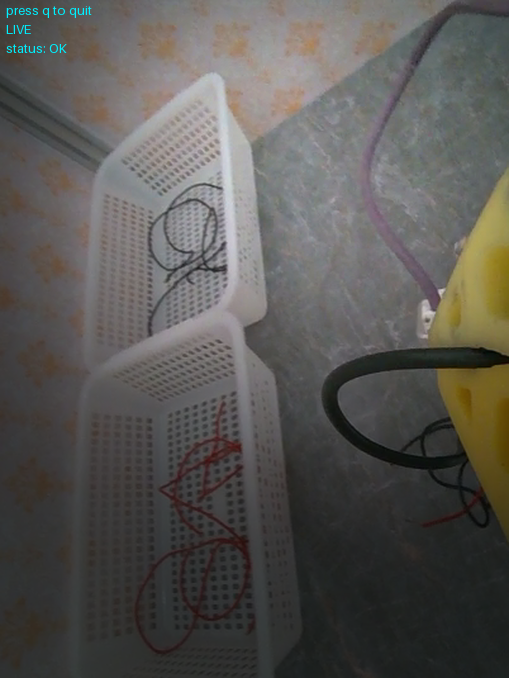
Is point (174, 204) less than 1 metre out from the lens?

Yep

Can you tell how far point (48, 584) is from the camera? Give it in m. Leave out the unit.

0.520

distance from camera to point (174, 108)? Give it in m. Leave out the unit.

0.681

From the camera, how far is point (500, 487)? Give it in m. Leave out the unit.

0.065

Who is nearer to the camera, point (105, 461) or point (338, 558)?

point (338, 558)

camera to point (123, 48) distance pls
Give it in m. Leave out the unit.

0.650

